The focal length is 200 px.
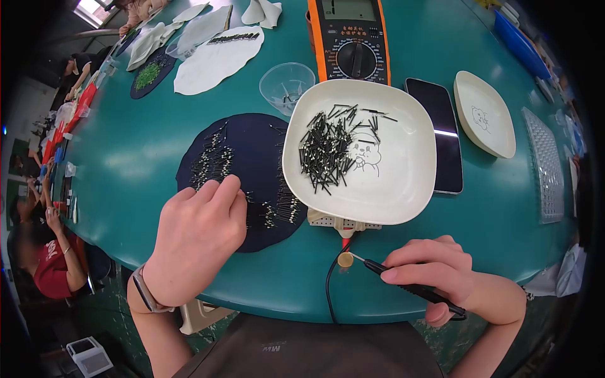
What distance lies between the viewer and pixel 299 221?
226 mm

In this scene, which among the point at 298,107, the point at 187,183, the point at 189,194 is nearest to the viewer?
the point at 189,194

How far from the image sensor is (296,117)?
0.182 m

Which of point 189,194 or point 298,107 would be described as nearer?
point 189,194

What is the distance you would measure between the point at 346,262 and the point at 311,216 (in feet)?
0.194

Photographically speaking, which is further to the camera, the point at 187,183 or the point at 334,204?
the point at 187,183

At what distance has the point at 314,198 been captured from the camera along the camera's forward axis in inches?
7.39

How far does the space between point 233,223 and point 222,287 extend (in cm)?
13.1

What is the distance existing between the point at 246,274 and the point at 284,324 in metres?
0.122

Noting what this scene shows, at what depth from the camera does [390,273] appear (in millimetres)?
129

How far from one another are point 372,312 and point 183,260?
219 millimetres

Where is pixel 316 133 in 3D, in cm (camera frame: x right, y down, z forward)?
(2.2, -7.1, 19.2)

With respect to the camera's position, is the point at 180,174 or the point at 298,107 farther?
the point at 180,174

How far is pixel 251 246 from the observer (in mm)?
230

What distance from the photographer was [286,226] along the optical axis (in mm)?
226

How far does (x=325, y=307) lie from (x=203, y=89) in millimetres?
382

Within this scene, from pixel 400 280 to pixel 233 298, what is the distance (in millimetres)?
208

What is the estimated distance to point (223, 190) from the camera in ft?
0.555

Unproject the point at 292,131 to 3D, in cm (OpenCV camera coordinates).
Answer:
(-0.2, -6.9, 18.3)

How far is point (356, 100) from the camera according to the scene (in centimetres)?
19.0

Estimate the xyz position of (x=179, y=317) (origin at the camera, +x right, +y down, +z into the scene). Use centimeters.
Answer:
(-38.1, 38.0, 47.0)

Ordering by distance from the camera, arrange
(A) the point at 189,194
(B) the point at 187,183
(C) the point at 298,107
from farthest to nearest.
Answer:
(B) the point at 187,183
(C) the point at 298,107
(A) the point at 189,194

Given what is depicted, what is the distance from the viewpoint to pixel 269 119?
0.240 metres
